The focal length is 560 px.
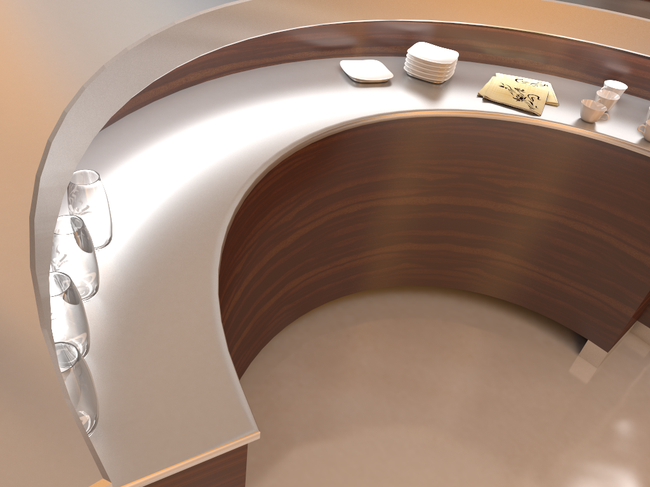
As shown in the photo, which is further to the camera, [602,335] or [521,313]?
[521,313]

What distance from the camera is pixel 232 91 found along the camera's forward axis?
158 centimetres

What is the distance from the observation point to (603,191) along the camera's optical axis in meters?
1.76

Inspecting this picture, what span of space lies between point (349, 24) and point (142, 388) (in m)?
1.40

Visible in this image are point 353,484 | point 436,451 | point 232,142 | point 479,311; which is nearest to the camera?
point 232,142

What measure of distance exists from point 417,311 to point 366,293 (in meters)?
0.21

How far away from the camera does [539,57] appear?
1.96 metres

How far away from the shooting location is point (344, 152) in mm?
1602

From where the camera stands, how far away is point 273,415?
173cm

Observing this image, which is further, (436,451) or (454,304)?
(454,304)

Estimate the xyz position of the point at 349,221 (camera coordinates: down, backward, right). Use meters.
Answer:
(-0.07, -1.81, 0.08)

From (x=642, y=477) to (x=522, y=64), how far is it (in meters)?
1.40

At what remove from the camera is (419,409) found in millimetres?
1813

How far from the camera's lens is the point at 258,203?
137 centimetres

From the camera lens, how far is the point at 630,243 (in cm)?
178

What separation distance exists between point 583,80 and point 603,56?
10 cm

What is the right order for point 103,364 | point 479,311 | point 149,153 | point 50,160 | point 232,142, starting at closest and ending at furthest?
point 50,160 → point 103,364 → point 149,153 → point 232,142 → point 479,311

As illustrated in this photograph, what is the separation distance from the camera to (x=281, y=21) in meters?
1.46

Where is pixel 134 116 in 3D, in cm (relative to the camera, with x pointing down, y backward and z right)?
(-32, -141, -47)

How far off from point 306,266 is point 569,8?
1113 millimetres

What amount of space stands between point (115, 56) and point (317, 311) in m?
1.29

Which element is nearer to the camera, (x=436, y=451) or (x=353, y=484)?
(x=353, y=484)

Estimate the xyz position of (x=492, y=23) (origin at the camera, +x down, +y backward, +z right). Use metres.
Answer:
(-0.68, -1.73, 0.52)
